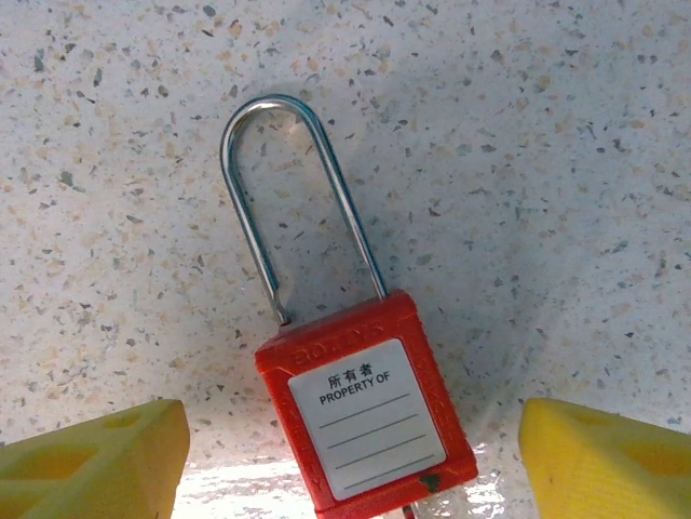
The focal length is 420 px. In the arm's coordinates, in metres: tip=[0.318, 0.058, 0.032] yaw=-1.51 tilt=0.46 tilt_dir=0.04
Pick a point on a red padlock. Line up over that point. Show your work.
Red padlock: pixel (367, 416)
Where the gripper would land: (353, 418)
Offset right in the image ≈ 0.003 m
Offset up in the image ≈ 0.001 m
Image right, in the arm's axes = (cos(yaw), sin(yaw)) = (cos(-1.51), sin(-1.51)) = (0.061, -0.998)
Image up, in the arm's axes = (-sin(yaw), cos(yaw)) = (0.998, 0.061)
Move = offset right · image right + offset up · image up = 0.003 · (0.061, -0.998) + 0.001 · (0.998, 0.061) = (0.001, -0.003) m
Target = tip + move = (0.318, 0.058) + (0.001, -0.003) = (0.319, 0.055) m
Distance to move = √(0.001² + (-0.003)²) = 0.003 m
Lined up already (within 0.02 m)? 0.003 < 0.02, so yes
